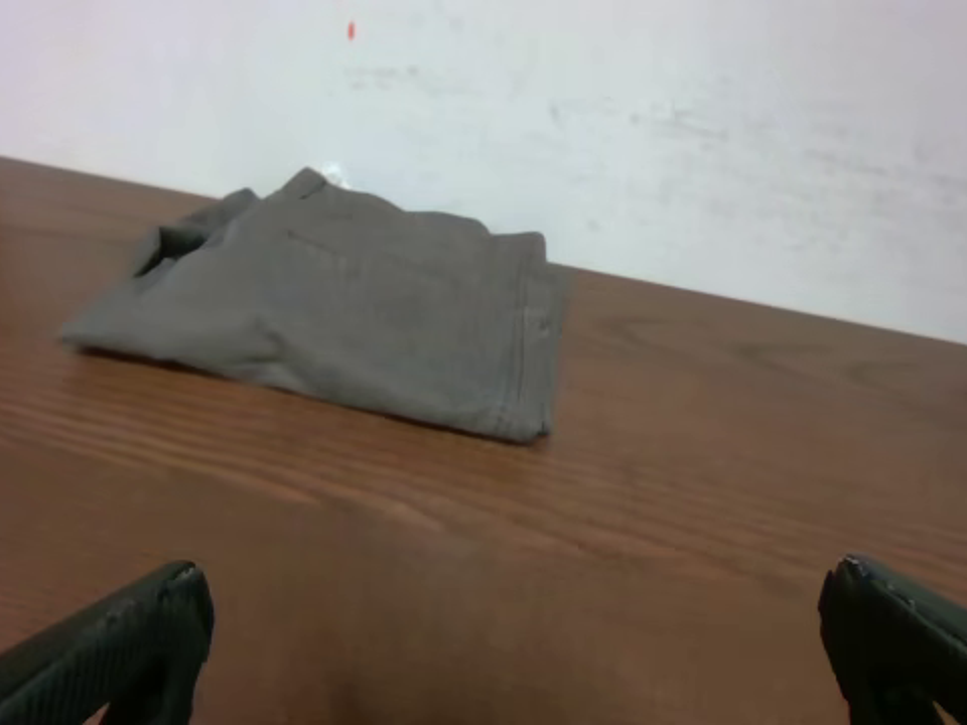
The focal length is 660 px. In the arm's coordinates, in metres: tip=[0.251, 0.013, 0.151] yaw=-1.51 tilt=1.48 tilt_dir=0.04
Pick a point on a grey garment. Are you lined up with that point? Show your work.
Grey garment: pixel (327, 295)
Spot straight below the gripper: below the picture
Error right in the picture ≈ -0.103 m
Error up in the picture ≈ 0.322 m
Picture right, in the arm's axes = (cos(yaw), sin(yaw)) = (cos(-1.51), sin(-1.51)) = (0.061, -0.998)
Picture up, in the arm's axes = (-sin(yaw), cos(yaw)) = (0.998, 0.061)
Move = error right × picture right + error up × picture up = -0.103 × (0.061, -0.998) + 0.322 × (0.998, 0.061) = (0.315, 0.122) m
Target = tip + move = (0.251, 0.013) + (0.315, 0.122) = (0.566, 0.135) m
Length of the move = √(0.315² + 0.122²) = 0.338 m
Lined up (within 0.02 m)? 0.338 ≥ 0.02, so no
